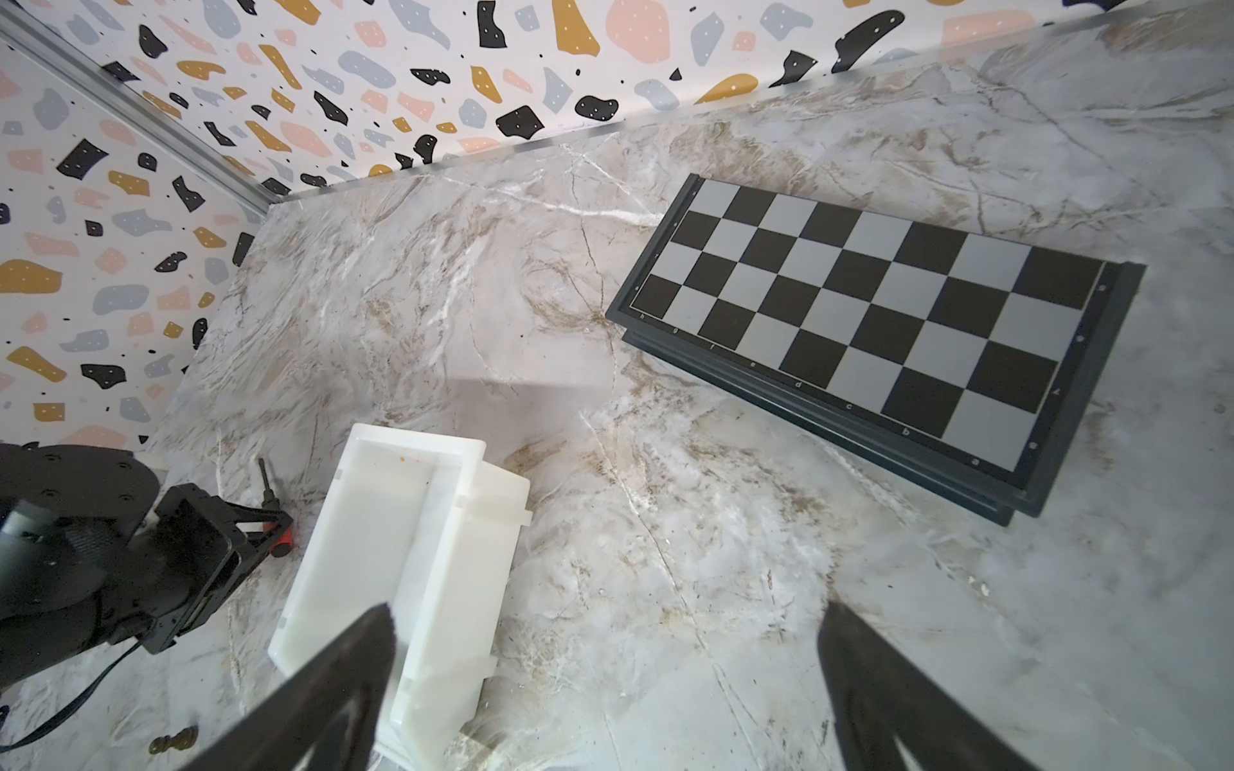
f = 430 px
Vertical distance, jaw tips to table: 18 centimetres
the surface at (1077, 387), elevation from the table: 4 centimetres
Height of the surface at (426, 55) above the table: 9 centimetres
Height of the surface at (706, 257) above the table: 4 centimetres
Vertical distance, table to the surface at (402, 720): 8 centimetres
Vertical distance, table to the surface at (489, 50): 8 centimetres
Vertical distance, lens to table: 28 centimetres
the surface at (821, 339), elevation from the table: 4 centimetres
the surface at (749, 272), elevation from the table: 4 centimetres
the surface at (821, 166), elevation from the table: 0 centimetres
